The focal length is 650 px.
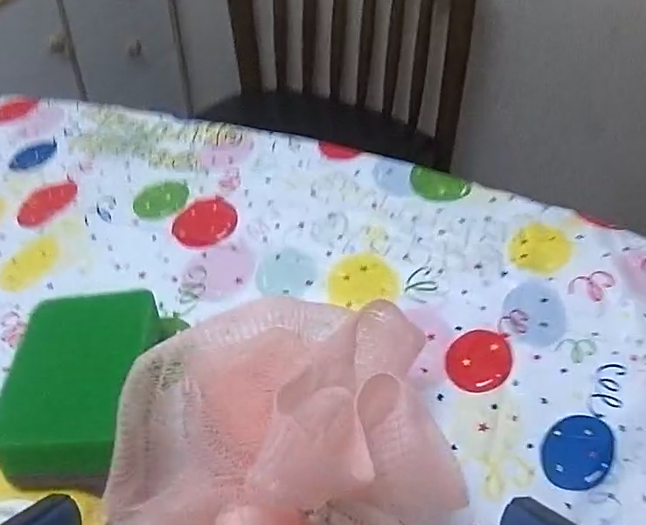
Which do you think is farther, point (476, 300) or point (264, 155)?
point (264, 155)

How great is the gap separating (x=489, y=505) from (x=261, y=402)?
0.394 feet

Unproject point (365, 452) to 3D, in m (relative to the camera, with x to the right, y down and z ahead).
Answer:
(0.014, 0.062, 0.208)

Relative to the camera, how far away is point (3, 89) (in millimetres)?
790

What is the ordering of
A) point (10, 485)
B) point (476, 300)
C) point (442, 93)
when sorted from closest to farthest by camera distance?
point (10, 485) → point (476, 300) → point (442, 93)

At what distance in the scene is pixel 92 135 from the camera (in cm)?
50.2

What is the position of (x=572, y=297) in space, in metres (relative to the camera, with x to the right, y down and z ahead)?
(0.147, 0.018, 0.365)

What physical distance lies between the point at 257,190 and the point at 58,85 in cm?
61.9

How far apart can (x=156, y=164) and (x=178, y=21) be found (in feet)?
2.765

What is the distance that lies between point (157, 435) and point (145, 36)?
39.43 inches

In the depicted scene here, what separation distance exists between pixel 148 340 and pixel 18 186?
236mm

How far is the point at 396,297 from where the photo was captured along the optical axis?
0.368 metres

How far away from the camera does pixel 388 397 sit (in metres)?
0.218

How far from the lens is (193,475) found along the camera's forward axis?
0.236m

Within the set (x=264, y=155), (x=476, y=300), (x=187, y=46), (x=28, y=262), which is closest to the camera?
(x=476, y=300)

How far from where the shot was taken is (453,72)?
3.178 ft

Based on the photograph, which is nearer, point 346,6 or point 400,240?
point 400,240

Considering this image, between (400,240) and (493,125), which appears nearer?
(400,240)

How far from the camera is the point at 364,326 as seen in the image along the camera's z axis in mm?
237

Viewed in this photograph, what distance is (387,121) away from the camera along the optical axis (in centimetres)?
109.9

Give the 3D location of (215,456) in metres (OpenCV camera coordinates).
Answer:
(-0.041, 0.074, 0.238)

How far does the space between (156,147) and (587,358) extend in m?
0.339

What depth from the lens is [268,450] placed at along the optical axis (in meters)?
0.208
